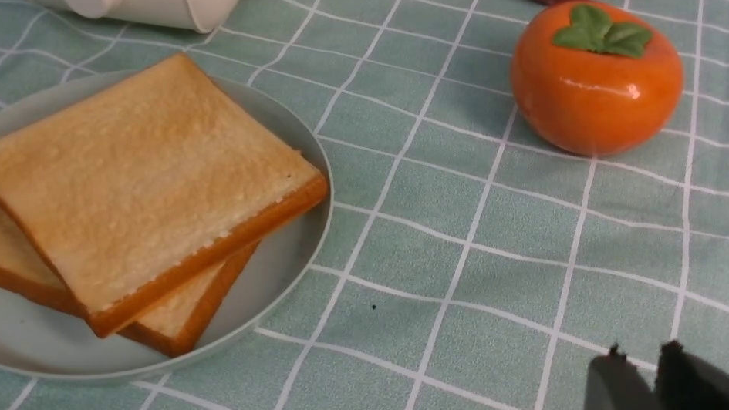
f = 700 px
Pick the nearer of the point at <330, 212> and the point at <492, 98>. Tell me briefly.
The nearer one is the point at <330, 212>.

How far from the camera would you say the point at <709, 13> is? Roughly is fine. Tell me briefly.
It's roughly 48cm from the lens.

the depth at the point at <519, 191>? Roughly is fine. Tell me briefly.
About 35cm from the camera.

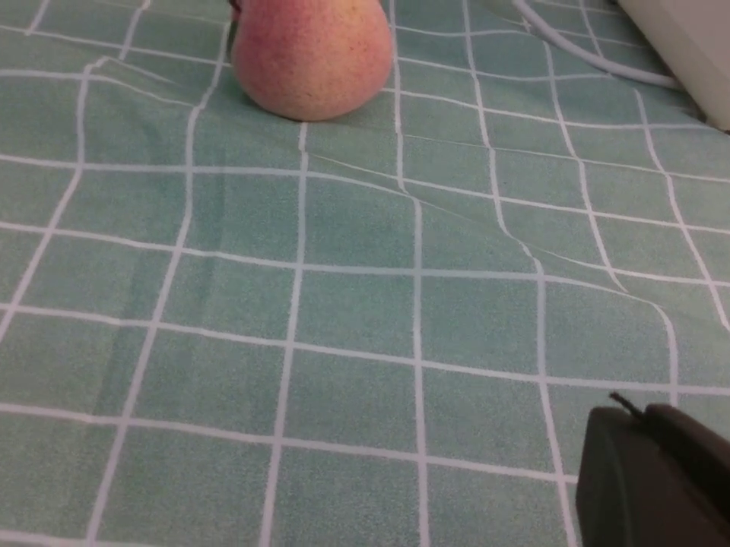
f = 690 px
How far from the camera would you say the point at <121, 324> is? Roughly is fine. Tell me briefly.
It's roughly 23cm from the lens.

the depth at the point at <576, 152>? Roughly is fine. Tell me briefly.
About 36cm from the camera.

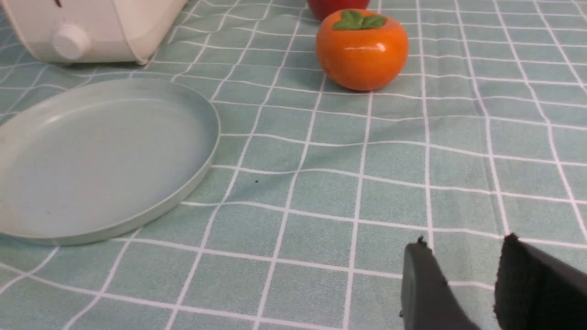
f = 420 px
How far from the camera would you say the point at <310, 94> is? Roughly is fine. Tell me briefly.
It's roughly 40cm from the lens.

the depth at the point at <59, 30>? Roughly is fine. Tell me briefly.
About 39cm from the camera.

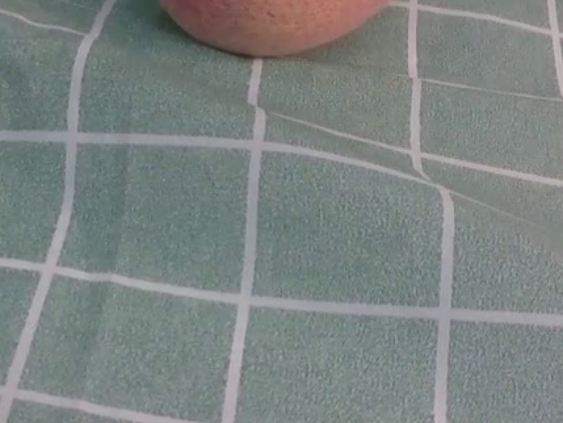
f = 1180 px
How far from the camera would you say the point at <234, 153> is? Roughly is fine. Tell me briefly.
It's roughly 28cm from the lens.

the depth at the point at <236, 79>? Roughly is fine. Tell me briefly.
About 33cm from the camera.

